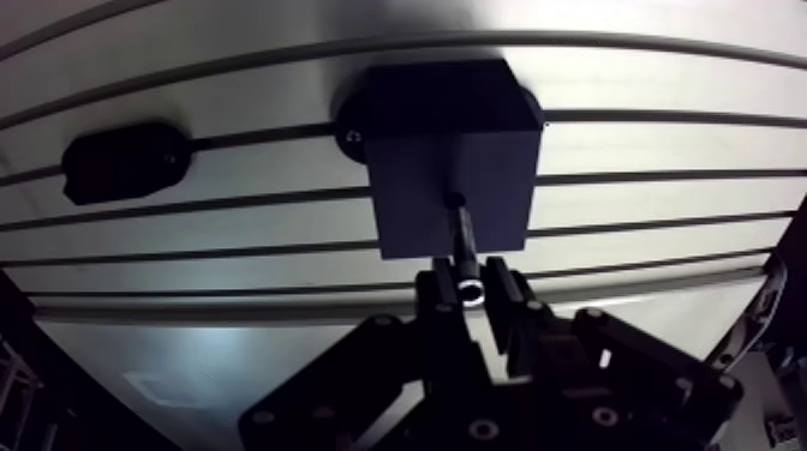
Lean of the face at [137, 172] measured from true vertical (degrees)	72
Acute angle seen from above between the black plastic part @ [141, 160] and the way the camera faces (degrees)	89
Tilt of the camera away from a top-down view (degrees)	45
